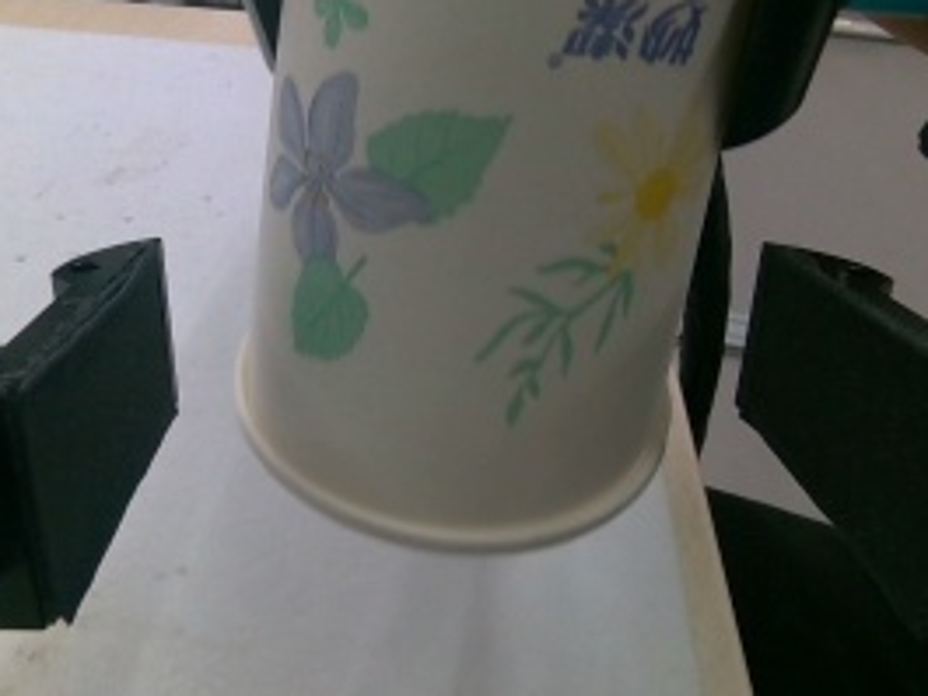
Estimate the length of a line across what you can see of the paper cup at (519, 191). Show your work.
Actual size ≈ 5.1 cm
Edges: (268, 163), (703, 213)
Apparent size = sqrt((703 - 268)^2 + (213 - 163)^2) = 438 px
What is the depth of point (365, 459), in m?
0.09
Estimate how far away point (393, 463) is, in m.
0.09
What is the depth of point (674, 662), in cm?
17.0
